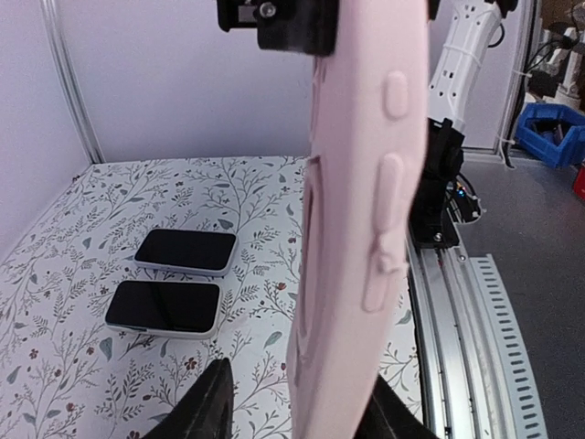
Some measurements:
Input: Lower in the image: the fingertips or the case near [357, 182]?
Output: the fingertips
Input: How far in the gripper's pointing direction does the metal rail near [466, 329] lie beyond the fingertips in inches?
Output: 6.0 inches
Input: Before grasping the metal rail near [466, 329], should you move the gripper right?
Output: yes
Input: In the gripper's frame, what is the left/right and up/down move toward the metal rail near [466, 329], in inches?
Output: right by 7.9 inches / down by 6.3 inches
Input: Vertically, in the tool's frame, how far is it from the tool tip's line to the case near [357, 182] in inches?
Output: up by 2.8 inches
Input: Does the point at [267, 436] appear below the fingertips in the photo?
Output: yes
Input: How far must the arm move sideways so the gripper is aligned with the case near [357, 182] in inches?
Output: right by 0.4 inches
